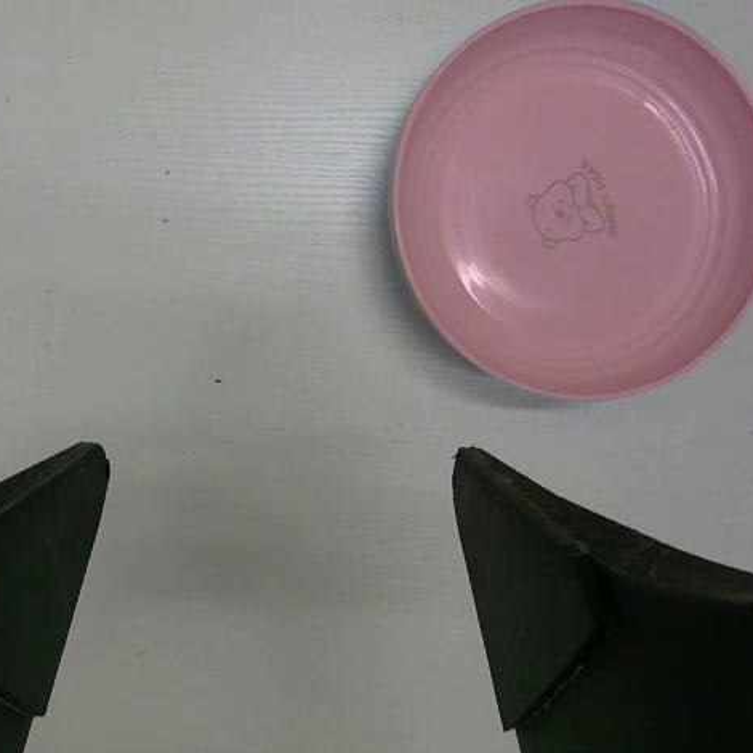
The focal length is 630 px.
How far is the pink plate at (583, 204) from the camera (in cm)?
31.3
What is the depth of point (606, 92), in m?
0.332
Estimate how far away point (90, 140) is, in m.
0.350
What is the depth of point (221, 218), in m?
0.356
